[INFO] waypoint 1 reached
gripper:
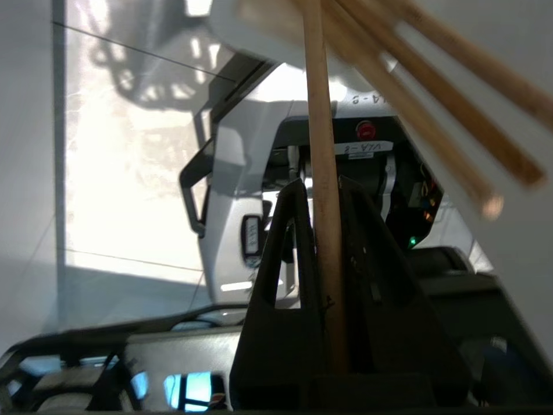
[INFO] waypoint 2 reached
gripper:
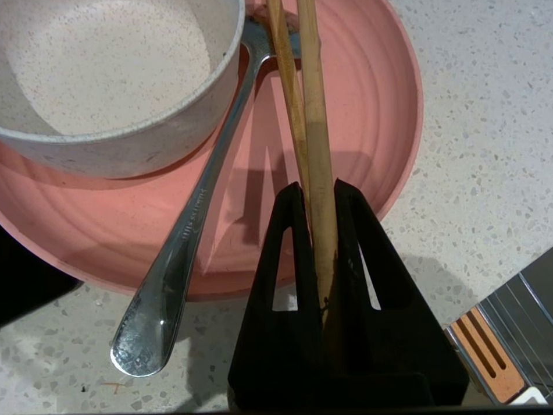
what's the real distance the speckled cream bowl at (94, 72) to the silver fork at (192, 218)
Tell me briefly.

They're about 9.2 cm apart.

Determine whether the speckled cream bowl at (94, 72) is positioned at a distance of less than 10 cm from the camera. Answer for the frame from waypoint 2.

No

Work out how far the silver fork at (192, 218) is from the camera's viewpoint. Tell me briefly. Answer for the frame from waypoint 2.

About 16.2 cm.

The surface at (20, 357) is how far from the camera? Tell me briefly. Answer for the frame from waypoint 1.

That's 33.4 cm.

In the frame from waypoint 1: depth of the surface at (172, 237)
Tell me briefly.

Around 102.0 cm.

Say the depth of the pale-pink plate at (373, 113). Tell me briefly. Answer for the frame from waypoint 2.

Maybe 19.3 cm.

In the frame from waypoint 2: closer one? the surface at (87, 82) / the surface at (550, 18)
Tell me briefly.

Closer: the surface at (87, 82)

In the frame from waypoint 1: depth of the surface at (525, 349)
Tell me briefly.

That's 30.3 cm.

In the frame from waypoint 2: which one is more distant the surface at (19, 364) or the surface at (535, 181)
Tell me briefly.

The surface at (535, 181) is deeper.

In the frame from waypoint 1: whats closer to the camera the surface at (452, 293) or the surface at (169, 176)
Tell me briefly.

The surface at (452, 293) is in front.

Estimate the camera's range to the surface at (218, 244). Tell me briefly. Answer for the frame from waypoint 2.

About 17.4 cm from the camera.

